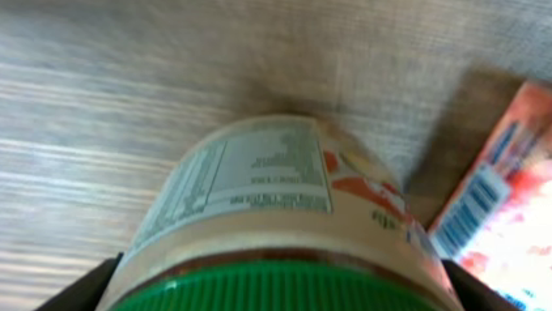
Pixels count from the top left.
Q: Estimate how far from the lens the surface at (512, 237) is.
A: 0.122 metres
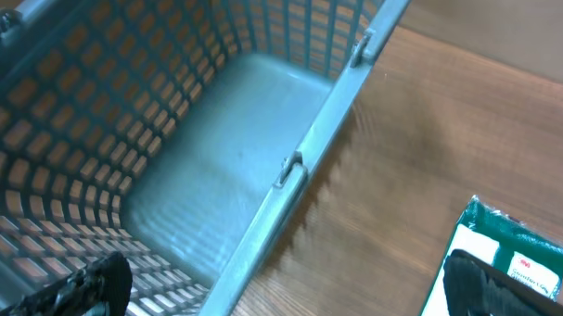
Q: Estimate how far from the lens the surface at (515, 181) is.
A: 0.432 metres
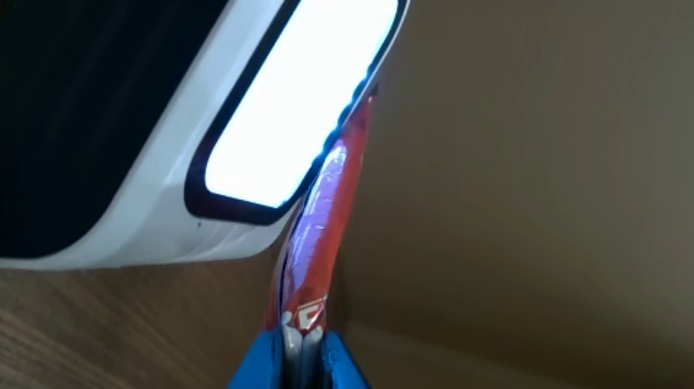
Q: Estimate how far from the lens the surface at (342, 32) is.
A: 0.116 metres
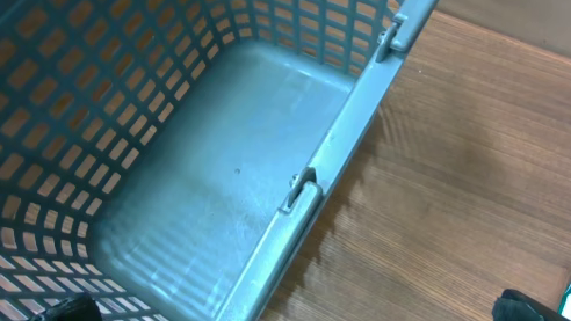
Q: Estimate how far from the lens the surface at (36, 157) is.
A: 0.362 metres
